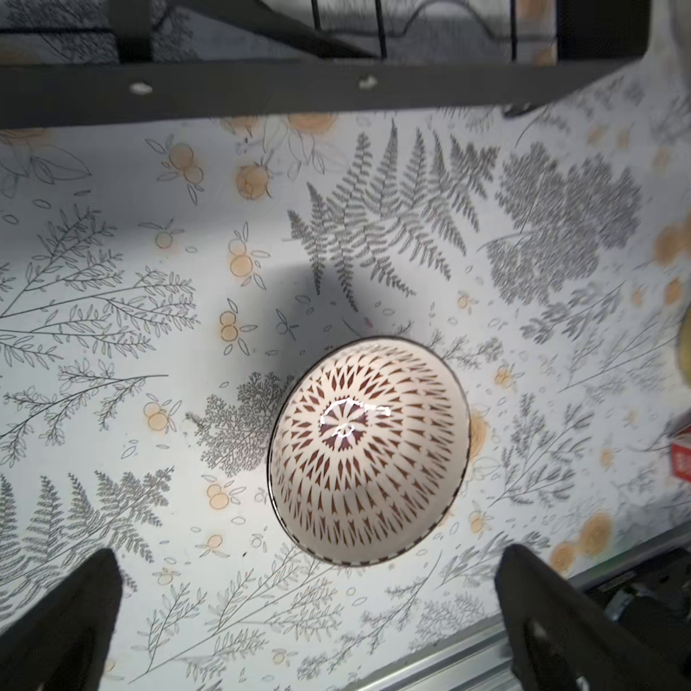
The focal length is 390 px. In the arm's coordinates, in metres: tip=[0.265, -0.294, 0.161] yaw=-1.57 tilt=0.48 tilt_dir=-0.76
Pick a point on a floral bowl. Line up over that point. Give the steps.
Floral bowl: pixel (370, 435)
Where the gripper would land: (222, 404)
Gap right in the picture ≈ 0.090 m
Gap up in the picture ≈ -0.024 m
Picture right, in the arm's axes = (cos(yaw), sin(yaw)) = (cos(-1.57), sin(-1.57)) = (0.001, -1.000)
Picture up, in the arm's axes = (-sin(yaw), cos(yaw)) = (1.000, 0.001)
Move = gap right · picture right + gap up · picture up = 0.090 · (0.001, -1.000) + (-0.024) · (1.000, 0.001) = (-0.024, -0.090) m
Goal = tip + move = (0.265, -0.294) + (-0.024, -0.090) = (0.241, -0.384) m
Length of the move = √((-0.024)² + (-0.090)²) = 0.093 m
Lined up before the move (within 0.02 m)? 0.093 ≥ 0.02, so no
